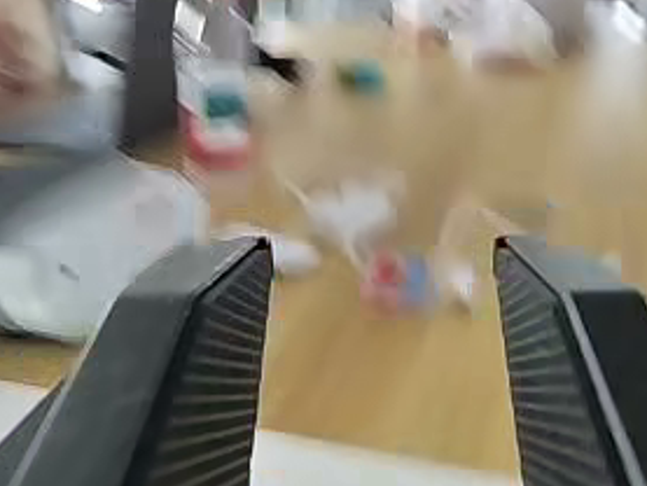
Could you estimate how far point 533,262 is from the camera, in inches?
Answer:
Close to 3.1 inches.
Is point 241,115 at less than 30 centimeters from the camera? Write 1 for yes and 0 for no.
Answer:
0
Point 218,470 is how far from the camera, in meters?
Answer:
Approximately 0.072 meters.
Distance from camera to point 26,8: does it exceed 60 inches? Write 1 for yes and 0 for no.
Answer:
0
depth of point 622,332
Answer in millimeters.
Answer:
Close to 65 millimeters.
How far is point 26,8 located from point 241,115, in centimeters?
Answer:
About 47.5 centimeters apart.
